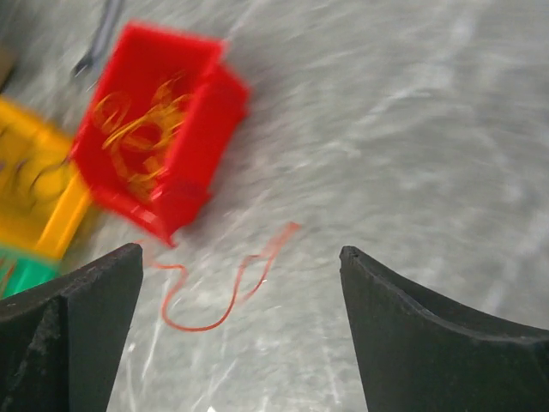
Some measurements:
TCP lateral offset to the red bin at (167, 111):
left 8.5 cm
forward fingertip travel left to the red bin:
24.0 cm
